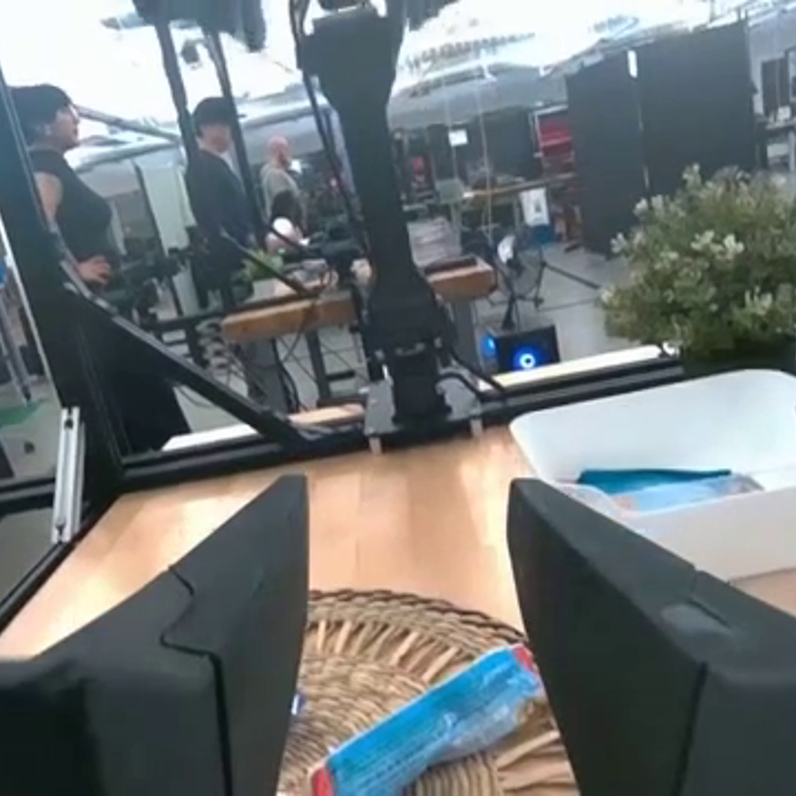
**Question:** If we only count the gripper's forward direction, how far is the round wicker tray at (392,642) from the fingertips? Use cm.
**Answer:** 25.3 cm

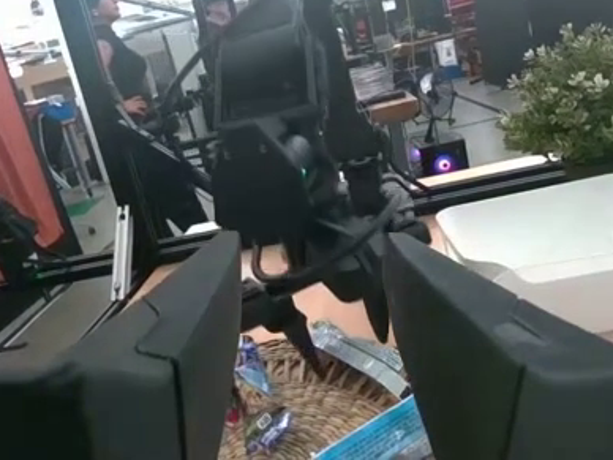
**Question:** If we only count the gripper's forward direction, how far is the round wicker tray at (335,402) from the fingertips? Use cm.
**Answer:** 21.2 cm

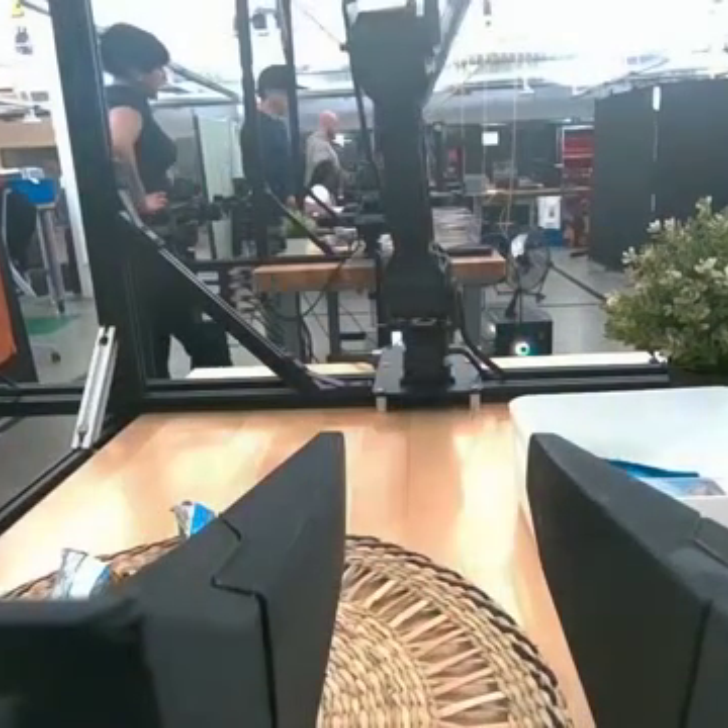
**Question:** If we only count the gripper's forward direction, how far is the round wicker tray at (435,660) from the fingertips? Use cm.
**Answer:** 17.9 cm

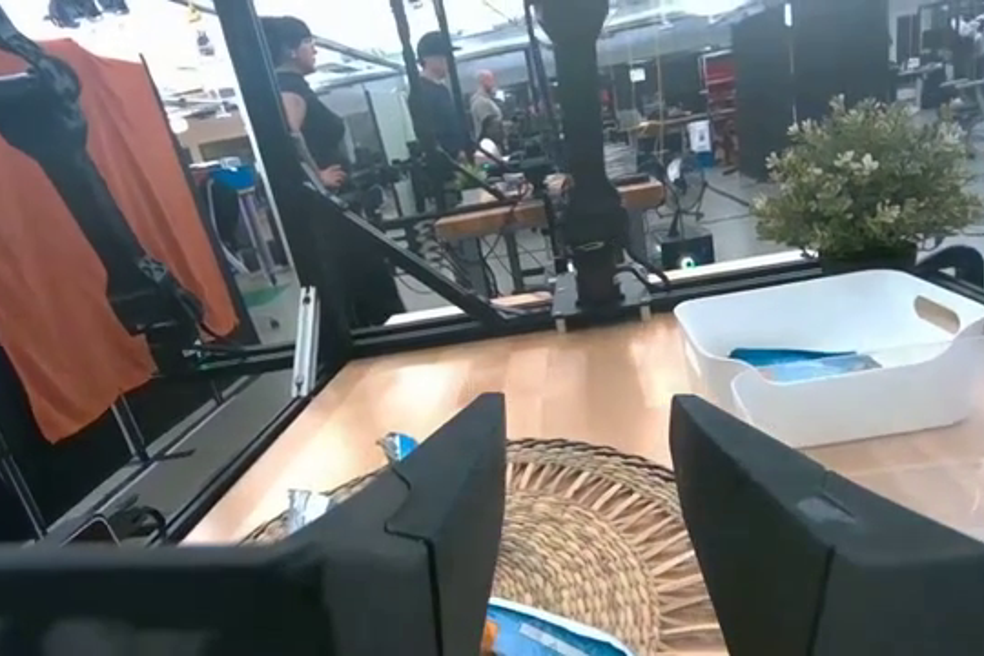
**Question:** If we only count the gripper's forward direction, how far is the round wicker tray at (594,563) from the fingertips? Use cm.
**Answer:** 17.8 cm

